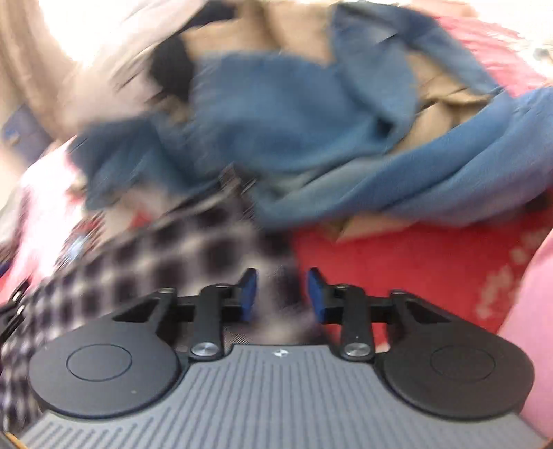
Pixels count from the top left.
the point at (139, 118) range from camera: 21.8 cm.
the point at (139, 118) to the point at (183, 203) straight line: 10.8 cm.
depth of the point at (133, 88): 19.7 cm.
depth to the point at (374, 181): 15.1 cm.
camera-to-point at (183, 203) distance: 27.1 cm.
